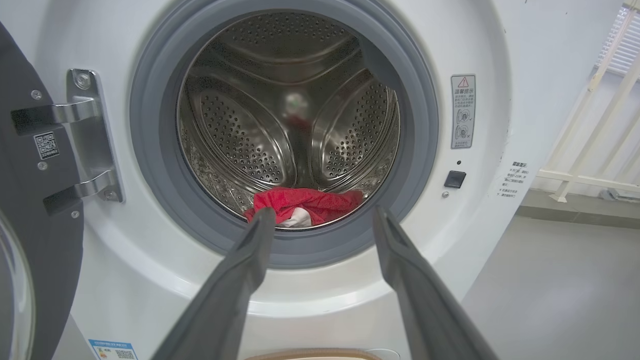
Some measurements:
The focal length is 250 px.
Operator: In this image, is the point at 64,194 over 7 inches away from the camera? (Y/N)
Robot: Y
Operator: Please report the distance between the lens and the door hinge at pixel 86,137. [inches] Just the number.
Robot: 9.1
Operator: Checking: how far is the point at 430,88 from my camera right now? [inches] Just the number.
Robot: 9.7
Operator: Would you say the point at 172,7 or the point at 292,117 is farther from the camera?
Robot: point at 292,117
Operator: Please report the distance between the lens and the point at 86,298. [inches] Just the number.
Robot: 12.8
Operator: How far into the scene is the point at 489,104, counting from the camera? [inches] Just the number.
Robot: 10.1
